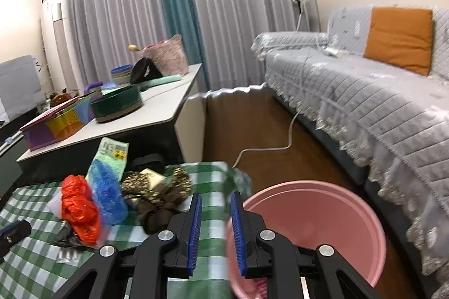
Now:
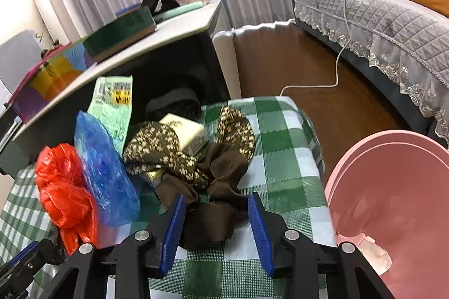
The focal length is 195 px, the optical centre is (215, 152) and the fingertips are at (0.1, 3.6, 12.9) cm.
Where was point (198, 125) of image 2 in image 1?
[162, 176]
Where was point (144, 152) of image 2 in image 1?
[131, 187]
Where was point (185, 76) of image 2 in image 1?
[158, 146]
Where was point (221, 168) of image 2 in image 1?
[170, 198]
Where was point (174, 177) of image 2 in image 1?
[146, 201]
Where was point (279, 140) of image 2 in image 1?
[204, 188]
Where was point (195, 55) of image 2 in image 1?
[164, 134]
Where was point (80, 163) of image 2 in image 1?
[90, 188]
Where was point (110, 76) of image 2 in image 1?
[112, 138]
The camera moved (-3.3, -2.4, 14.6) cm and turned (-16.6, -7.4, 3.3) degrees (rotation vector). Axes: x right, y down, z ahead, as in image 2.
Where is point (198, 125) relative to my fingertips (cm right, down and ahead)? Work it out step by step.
Same point in image 1: (162, 176)
Lens distortion: too large to triangulate
Depth ≈ 18.7 cm
Right of the camera = (x - centre x) × depth / focal length = (198 - 215) × 18.7 / 195 = -1.6 cm
Down from the camera = (y - centre y) × depth / focal length = (125 - 152) × 18.7 / 195 = -2.6 cm
From the fingertips = (right, down, depth) - fingertips = (-1.6, -2.6, 18.7) - (0.1, 3.6, 12.9) = (-1.7, -6.2, 5.8) cm
Is that point where the fingertips would close? no
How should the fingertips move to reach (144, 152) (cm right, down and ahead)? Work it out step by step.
Same point in image 1: (131, 187)
Lens distortion: too large to triangulate
Depth ≈ 15.8 cm
Right of the camera ≈ -6.0 cm
Down from the camera ≈ 0.0 cm
From the fingertips = (right, down, depth) - fingertips = (-6.0, 0.0, 15.8) - (0.1, 3.6, 12.9) = (-6.1, -3.6, 2.9) cm
Is that point where the fingertips would close? no
